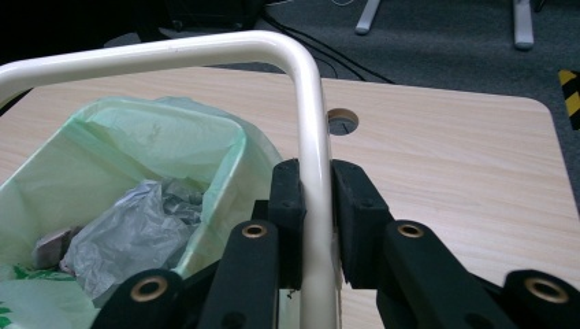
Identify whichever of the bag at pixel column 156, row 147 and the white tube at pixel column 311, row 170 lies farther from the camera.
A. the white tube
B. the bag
B.
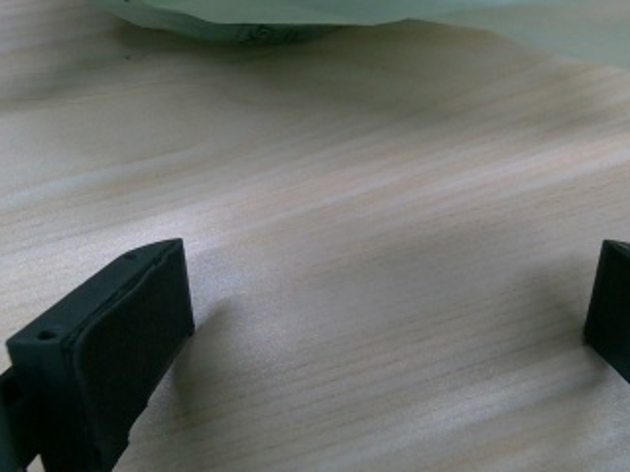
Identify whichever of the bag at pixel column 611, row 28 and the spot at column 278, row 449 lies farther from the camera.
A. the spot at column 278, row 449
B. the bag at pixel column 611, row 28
B.
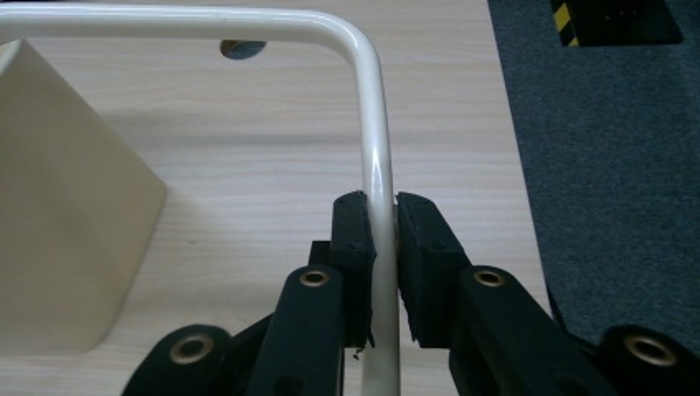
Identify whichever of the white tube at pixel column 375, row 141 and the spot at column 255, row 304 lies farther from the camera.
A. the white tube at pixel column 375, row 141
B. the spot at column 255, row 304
B.
